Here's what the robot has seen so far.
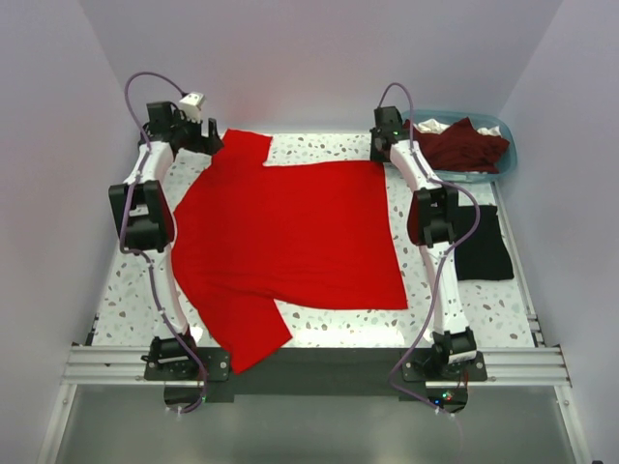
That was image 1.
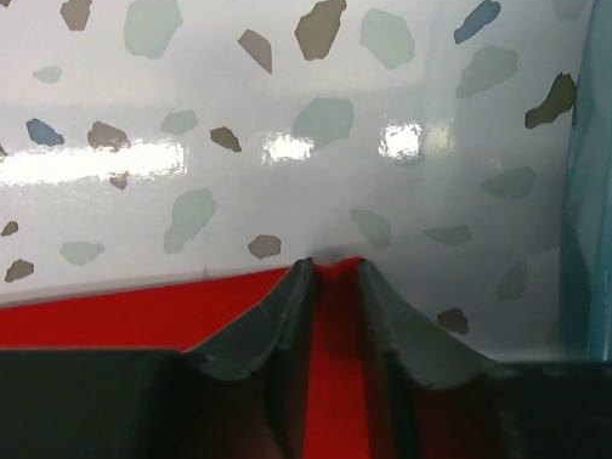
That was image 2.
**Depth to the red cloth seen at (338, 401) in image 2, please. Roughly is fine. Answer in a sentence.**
The camera sees the red cloth seen at (338, 401) in image 2 at a depth of 16cm.

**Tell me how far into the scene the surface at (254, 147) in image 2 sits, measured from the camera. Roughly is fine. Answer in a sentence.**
The surface at (254, 147) in image 2 appears at a camera distance of 15cm.

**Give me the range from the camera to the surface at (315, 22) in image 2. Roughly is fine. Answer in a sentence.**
From where the picture was taken, the surface at (315, 22) in image 2 is about 14cm away.

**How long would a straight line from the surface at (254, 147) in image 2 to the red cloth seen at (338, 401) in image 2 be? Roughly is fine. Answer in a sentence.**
The surface at (254, 147) in image 2 and the red cloth seen at (338, 401) in image 2 are 9cm apart.

